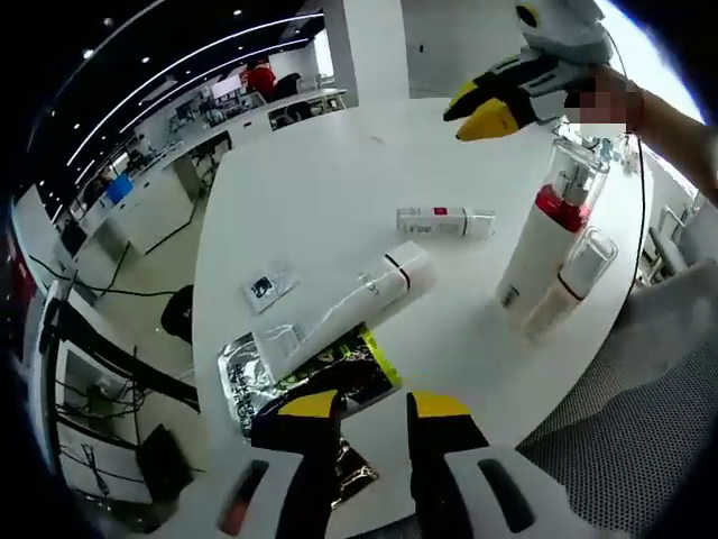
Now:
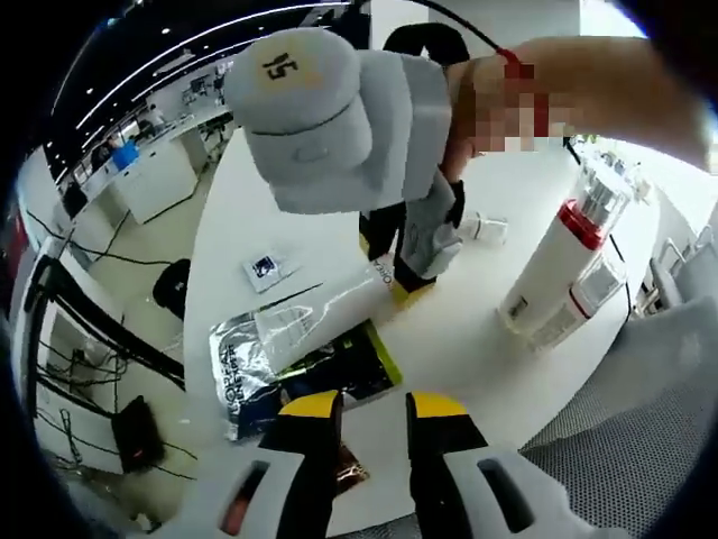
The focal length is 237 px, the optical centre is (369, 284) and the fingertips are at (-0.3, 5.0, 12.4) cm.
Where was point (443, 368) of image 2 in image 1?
[441, 366]
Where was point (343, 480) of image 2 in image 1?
[355, 481]
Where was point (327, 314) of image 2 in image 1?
[323, 325]
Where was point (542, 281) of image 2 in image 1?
[529, 269]
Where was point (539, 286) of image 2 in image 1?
[527, 274]
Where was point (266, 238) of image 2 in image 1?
[264, 257]
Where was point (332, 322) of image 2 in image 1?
[329, 332]
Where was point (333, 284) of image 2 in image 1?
[328, 294]
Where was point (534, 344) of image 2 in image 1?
[530, 332]
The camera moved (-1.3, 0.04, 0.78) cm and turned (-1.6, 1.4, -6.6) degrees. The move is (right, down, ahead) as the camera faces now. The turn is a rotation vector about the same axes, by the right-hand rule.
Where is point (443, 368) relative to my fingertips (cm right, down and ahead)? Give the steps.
Match in image 1: (441, 366)
Lens distortion: too large to triangulate
Estimated depth ≈ 18.1 cm
Right of the camera ≈ 6.1 cm
Down from the camera ≈ 7.0 cm
From the fingertips = (right, down, depth) − fingertips = (6.1, 7.0, 18.1) − (-0.3, 5.0, 12.4) = (6.4, 2.0, 5.7) cm
Would closing now pinch that exact spot? no
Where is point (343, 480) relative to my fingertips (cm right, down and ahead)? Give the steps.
Match in image 1: (355, 481)
Lens distortion: too large to triangulate
Estimated depth ≈ 13.0 cm
Right of the camera ≈ -1.9 cm
Down from the camera ≈ 14.4 cm
From the fingertips = (right, down, depth) − fingertips = (-1.9, 14.4, 13.0) − (-0.3, 5.0, 12.4) = (-1.6, 9.4, 0.6) cm
Would closing now pinch that exact spot? no
